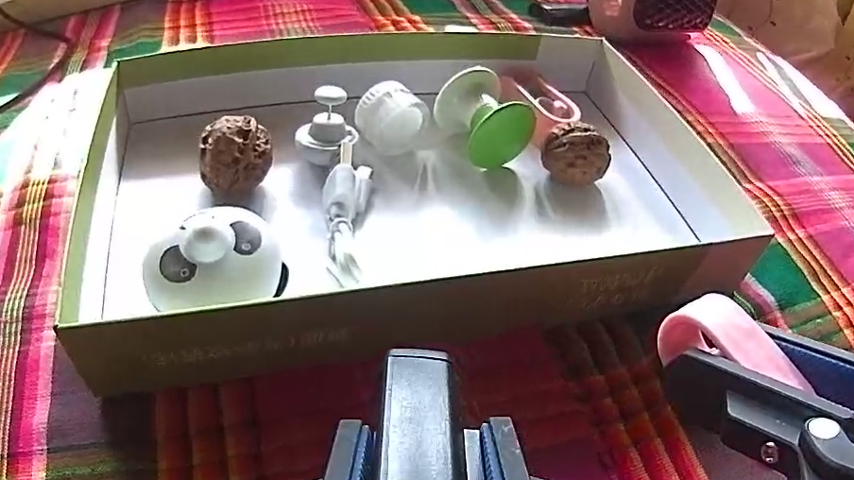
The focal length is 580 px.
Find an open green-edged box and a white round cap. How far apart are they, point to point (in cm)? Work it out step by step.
Open green-edged box: pixel (404, 307), depth ≈ 15.8 cm
White round cap: pixel (391, 114), depth ≈ 22.5 cm
Offset in the image plane ≈ 7.5 cm
Depth offset = 22.5 - 15.8 = 6.7 cm
Distance = sqrt(offset in the image plane^2 + depth offset^2) = sqrt(7.5^2 + 6.7^2) = 10.1 cm
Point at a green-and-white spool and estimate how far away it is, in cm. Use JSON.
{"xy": [480, 114], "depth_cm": 23.0}
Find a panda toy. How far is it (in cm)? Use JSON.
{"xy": [210, 261], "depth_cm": 16.9}
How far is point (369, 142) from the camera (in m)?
0.235
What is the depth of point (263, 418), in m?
0.160
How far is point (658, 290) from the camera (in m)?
0.193
